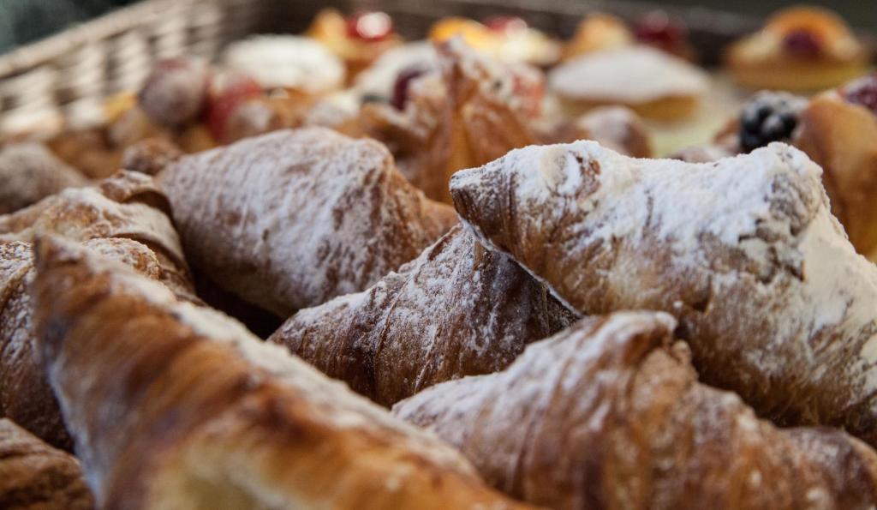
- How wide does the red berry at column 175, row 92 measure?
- Somewhere near 27 mm.
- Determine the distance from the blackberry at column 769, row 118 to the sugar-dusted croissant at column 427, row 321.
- Roughly 197 mm.
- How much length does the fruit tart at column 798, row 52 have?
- About 77 mm, I think.
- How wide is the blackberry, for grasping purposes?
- Best guess: 19 mm.
